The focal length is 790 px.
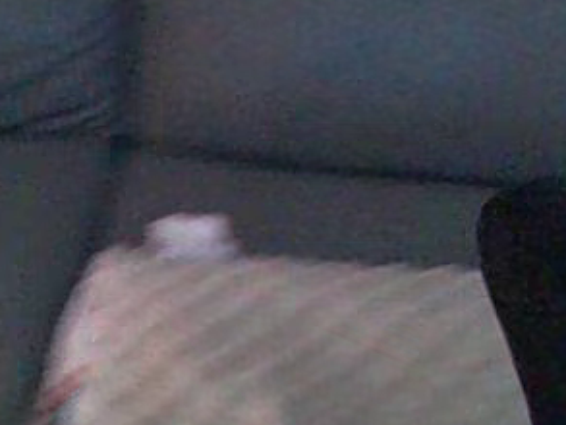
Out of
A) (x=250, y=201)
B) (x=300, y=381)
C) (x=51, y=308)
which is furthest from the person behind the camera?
(x=250, y=201)

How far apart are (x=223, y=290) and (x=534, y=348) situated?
0.33 m

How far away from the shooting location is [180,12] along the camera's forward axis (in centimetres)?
59.3

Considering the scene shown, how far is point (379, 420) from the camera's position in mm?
369

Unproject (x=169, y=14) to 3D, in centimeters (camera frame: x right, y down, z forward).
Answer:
(-8.9, -15.4, 59.5)

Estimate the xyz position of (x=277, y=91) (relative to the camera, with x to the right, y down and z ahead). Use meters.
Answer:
(-0.006, -0.092, 0.594)

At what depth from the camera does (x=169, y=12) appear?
0.59 meters

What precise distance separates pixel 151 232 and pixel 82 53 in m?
0.16

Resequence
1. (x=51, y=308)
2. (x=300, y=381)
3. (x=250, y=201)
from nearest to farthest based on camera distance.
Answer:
(x=300, y=381), (x=51, y=308), (x=250, y=201)

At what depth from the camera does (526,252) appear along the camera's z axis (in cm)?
9.5

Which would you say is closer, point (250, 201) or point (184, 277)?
point (184, 277)

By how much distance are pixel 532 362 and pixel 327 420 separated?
28.0 cm

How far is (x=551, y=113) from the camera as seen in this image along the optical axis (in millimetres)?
594

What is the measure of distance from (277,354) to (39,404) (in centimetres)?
13.6

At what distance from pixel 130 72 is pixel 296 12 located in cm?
14.0

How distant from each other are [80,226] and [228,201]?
109 millimetres

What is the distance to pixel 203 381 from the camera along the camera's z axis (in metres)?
0.37

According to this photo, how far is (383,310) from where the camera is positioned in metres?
0.42

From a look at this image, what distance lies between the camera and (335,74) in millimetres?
587

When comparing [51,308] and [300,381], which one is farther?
[51,308]

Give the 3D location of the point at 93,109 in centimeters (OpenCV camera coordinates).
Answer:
(-15.1, -8.2, 60.8)

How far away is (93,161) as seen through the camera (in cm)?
59.4

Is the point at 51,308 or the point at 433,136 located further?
the point at 433,136
